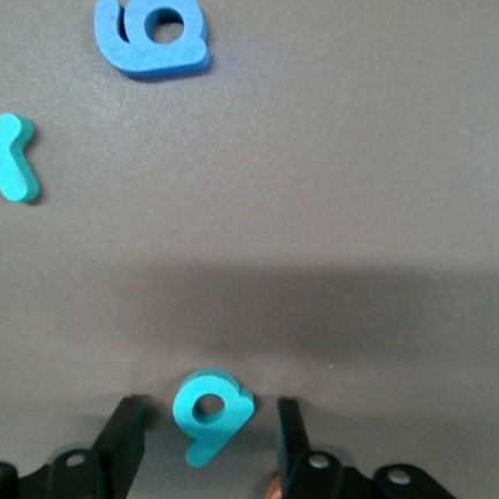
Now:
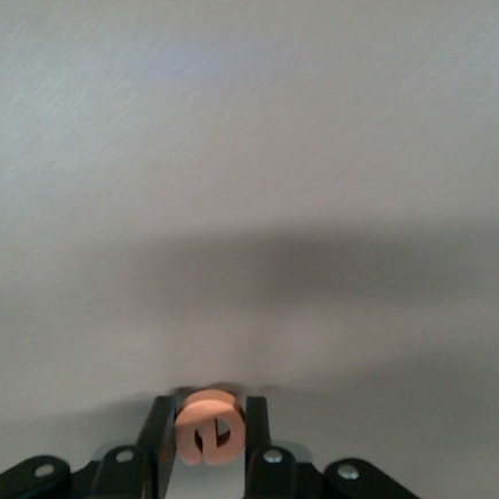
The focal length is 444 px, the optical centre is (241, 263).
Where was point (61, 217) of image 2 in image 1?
[287, 219]
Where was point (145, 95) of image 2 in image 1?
[405, 116]
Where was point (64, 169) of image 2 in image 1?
[304, 172]
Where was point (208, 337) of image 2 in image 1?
[398, 371]
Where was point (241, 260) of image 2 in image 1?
[453, 301]
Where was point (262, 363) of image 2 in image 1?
[444, 409]
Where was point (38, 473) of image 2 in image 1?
on the gripper
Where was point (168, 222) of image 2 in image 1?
[392, 247]
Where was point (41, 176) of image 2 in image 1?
[279, 174]
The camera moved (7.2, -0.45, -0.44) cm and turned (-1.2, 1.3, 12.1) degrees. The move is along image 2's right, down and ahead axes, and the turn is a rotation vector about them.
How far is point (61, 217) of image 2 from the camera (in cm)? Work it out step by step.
Match in image 1: (287, 219)
Lens distortion: small
With the camera's turn undone = (287, 219) rotated by (1.2, -1.3, -12.1) degrees = (266, 202)
Disparity in x = 266 - 61 = 205 px
Pixels from centre = 266 - 241 = 25 px
Depth = (focal length · move right - pixels from centre · move ahead) / disparity = (444 · 7.2 - 25 · (-0.44)) / 205 = (3196.8 - (-11)) / 205 = 3207.8 / 205 = 15.6 cm
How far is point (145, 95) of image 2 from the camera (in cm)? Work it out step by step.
Match in image 1: (405, 116)
Lens distortion: small
With the camera's turn undone = (405, 116) rotated by (1.2, -1.3, -12.1) degrees = (360, 77)
Disparity in x = 360 - 145 = 215 px
Pixels from centre = 360 - 241 = 119 px
Depth = (focal length · move right - pixels from centre · move ahead) / disparity = (444 · 7.2 - 119 · (-0.44)) / 215 = (3196.8 - (-52.36)) / 215 = 3249.16 / 215 = 15.1 cm
